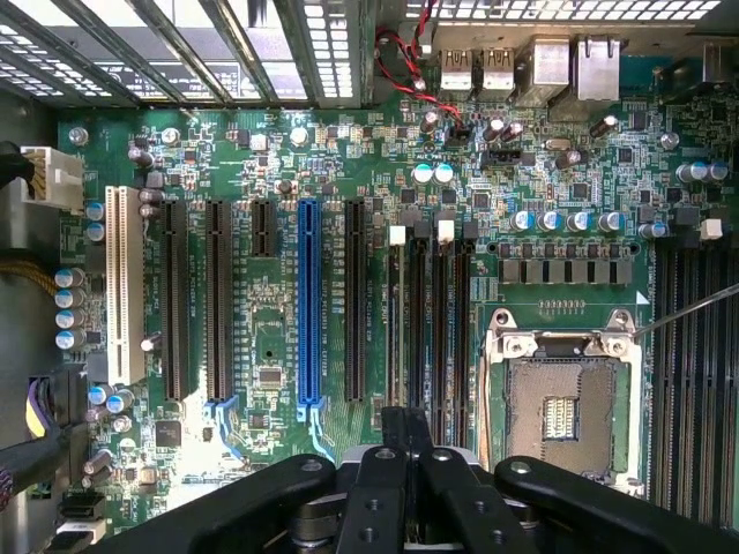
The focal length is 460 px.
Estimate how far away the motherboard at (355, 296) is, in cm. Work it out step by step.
True size ≈ 26.3 cm
Endpoints: (86, 315), (654, 275)
Size in the image = √((654 − 86)² + (315 − 275)²) = 569 px
Depth = focal length × true size ÷ size in the image = 460 × 26.3 ÷ 569 = 21.3 cm
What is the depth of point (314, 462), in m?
0.10
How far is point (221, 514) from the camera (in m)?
0.08
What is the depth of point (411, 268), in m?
0.20
